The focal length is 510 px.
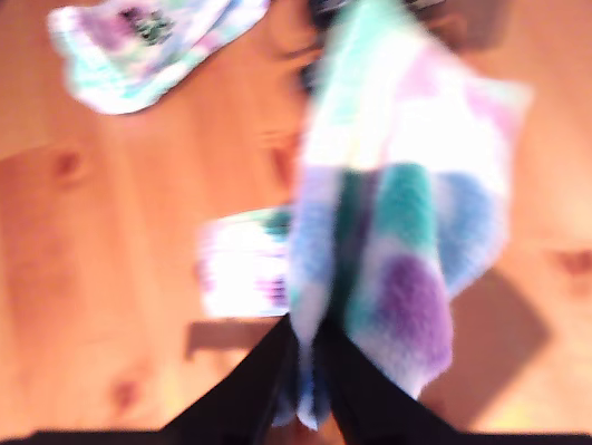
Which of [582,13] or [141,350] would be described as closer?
[141,350]

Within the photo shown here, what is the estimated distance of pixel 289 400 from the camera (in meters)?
0.110

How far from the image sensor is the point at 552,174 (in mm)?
313

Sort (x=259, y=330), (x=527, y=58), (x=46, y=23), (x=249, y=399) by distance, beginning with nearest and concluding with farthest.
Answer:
(x=249, y=399), (x=259, y=330), (x=527, y=58), (x=46, y=23)

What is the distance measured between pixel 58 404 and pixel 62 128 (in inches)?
7.24

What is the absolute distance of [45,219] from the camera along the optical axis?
341 millimetres

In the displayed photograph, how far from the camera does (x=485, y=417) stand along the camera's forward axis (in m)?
0.282

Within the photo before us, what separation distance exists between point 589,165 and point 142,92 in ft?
0.936

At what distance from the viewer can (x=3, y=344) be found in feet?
1.051

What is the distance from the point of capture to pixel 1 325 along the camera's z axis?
0.324 metres

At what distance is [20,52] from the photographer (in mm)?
379

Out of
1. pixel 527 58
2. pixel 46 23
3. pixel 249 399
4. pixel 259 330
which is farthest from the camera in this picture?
pixel 46 23

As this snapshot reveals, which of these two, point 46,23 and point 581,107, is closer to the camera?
point 581,107

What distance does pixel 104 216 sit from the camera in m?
0.337

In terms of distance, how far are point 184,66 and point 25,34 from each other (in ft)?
0.460

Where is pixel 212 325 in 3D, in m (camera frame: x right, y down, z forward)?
(-0.051, 0.063, 0.311)

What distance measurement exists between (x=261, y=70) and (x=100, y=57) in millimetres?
104

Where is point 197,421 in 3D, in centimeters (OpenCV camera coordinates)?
(-1.6, 3.2, 8.1)

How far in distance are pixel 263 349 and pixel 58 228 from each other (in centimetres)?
27.7

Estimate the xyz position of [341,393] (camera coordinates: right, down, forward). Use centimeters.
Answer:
(0.8, 3.0, 9.0)

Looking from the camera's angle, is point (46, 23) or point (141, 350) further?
point (46, 23)

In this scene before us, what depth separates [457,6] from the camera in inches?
13.81

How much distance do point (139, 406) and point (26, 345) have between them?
8.4 cm
